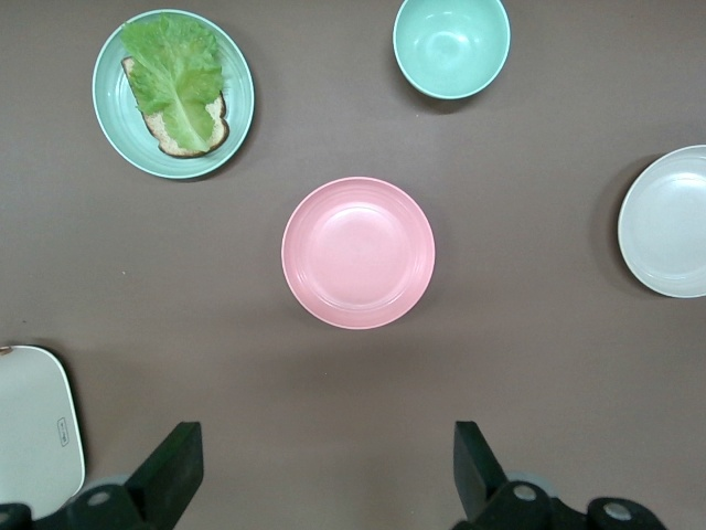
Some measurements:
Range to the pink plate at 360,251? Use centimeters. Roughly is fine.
57 cm
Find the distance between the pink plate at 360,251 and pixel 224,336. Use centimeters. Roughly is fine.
22 cm
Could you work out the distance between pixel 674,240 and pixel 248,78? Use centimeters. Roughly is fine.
59 cm
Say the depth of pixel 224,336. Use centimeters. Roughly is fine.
59 cm
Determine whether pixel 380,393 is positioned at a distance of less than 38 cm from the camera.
Nope
